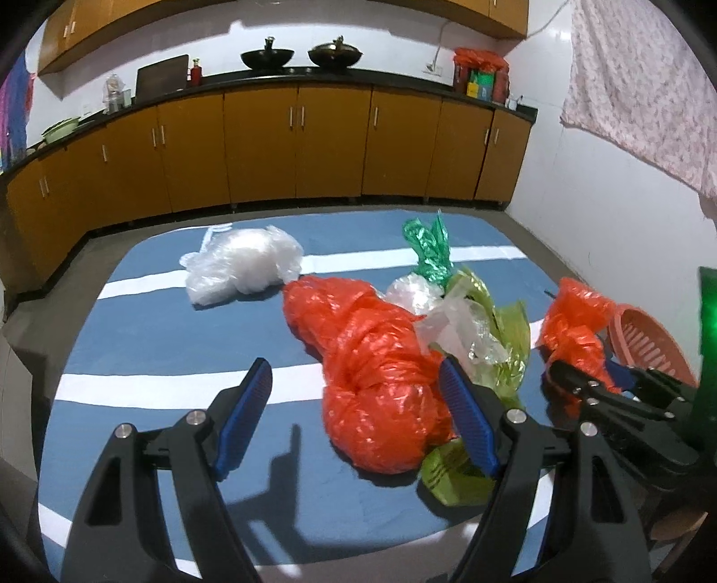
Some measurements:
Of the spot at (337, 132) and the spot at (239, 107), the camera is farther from the spot at (337, 132).
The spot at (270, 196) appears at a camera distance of five feet.
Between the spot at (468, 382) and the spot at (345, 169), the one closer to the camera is the spot at (468, 382).
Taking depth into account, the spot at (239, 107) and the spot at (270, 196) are two feet apart.
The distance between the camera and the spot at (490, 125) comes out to four feet.
